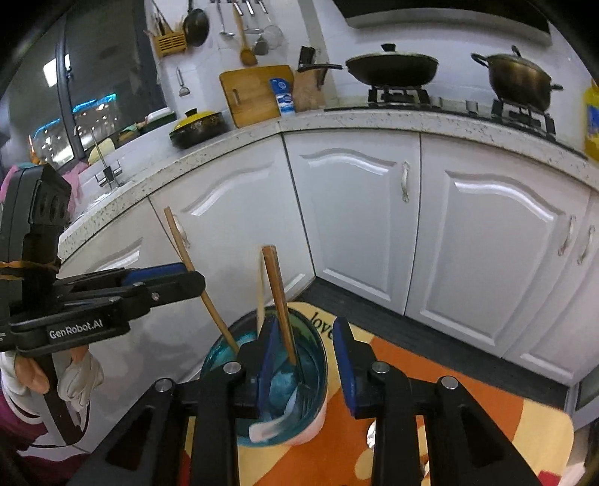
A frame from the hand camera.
How far from the camera would you say point (440,270) is? (Unit: mm)
Answer: 596 mm
Let me know the depth of point (147,372). (Unit: mm)
Answer: 573 mm
how far away is point (405,148) from point (440,270)
(Unit: mm)
Answer: 365 mm
